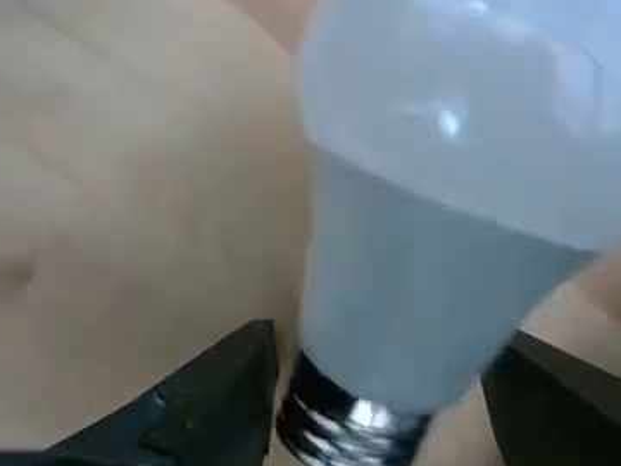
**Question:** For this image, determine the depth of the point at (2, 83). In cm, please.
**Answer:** Around 9.4 cm

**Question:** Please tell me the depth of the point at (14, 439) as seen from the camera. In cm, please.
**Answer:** Around 9.6 cm

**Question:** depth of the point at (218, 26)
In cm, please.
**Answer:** Around 9.9 cm

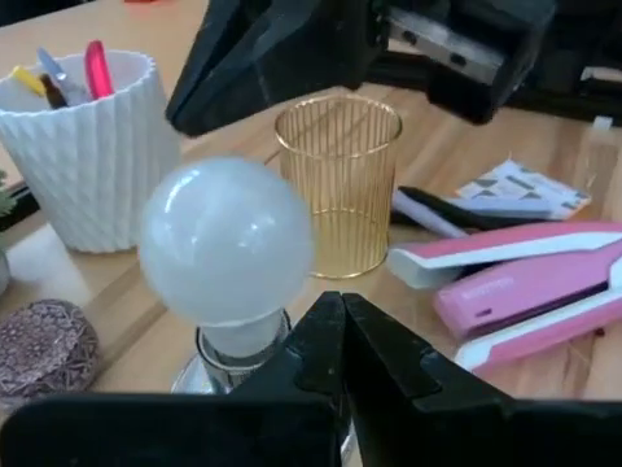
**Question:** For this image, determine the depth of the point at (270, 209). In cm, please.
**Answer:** Around 12.3 cm

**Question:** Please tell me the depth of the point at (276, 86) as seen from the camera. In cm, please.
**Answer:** Around 16.6 cm

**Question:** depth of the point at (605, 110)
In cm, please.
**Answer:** Around 45.6 cm

